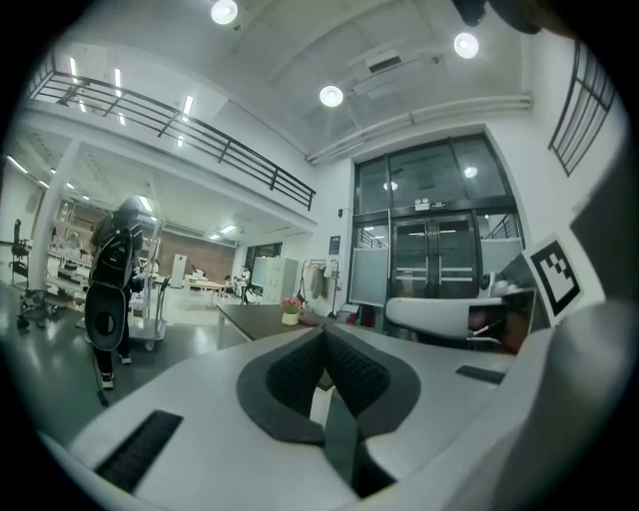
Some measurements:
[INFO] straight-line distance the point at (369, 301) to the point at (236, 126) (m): 5.1
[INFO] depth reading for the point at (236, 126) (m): 2.6
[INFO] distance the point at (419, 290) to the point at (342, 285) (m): 1.6
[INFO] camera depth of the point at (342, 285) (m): 3.3
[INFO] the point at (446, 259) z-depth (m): 2.4
